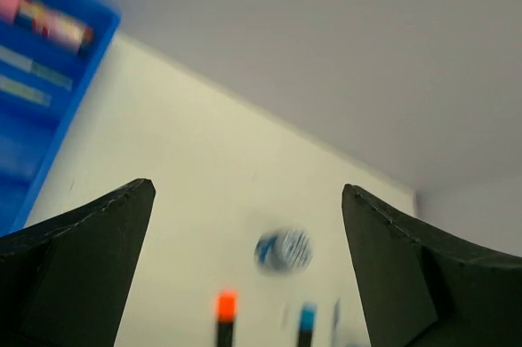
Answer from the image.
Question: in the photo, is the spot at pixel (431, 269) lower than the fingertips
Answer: Yes.

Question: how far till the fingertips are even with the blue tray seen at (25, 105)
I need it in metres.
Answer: Around 0.208 m forward.

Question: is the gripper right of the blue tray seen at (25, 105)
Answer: yes

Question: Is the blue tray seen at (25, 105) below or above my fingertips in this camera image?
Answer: In the camera image, the blue tray seen at (25, 105) is above the fingertips.

